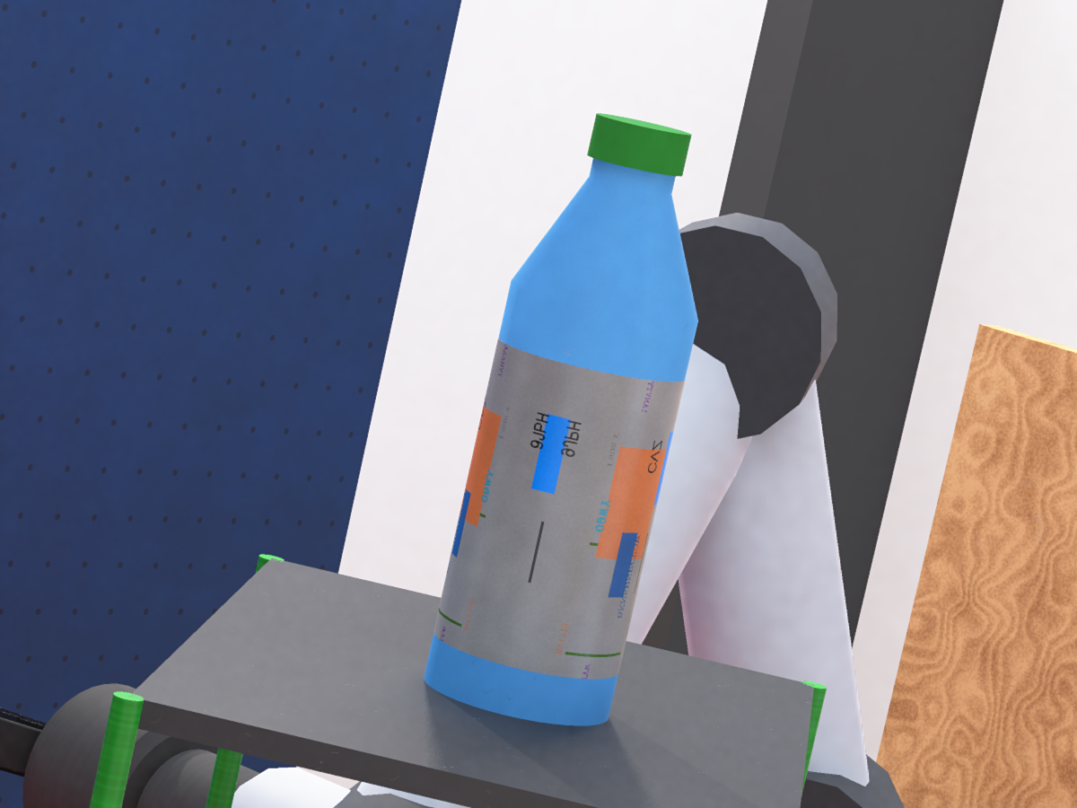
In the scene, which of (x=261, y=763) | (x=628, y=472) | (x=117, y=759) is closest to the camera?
(x=117, y=759)

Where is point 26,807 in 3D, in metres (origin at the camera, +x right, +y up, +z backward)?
(-0.203, -0.160, -1.541)

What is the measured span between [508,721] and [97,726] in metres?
0.39

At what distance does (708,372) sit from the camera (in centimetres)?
153.9

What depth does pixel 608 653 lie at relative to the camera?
1.20m

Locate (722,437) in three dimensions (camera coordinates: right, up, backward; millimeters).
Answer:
(72, -13, -1535)

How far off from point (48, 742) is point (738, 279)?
1.073 ft

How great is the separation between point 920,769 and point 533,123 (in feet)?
9.03

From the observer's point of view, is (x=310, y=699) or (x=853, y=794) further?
(x=853, y=794)

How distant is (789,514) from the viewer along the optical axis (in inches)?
61.57

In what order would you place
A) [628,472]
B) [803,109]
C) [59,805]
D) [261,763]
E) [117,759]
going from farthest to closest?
[803,109] → [261,763] → [59,805] → [628,472] → [117,759]

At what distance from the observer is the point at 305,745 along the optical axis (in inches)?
43.31

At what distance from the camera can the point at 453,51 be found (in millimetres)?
5095

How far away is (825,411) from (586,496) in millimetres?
3487

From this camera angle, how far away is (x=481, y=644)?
118.7cm

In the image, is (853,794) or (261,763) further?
(261,763)

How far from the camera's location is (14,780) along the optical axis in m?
2.24

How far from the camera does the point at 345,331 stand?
2.35 m

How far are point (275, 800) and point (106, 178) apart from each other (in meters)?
0.77

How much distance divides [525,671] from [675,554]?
0.34 metres

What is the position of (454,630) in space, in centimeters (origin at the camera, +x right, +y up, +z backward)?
(-2.6, -7.0, -119.5)

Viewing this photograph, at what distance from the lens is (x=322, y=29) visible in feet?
7.44

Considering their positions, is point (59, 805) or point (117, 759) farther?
point (59, 805)
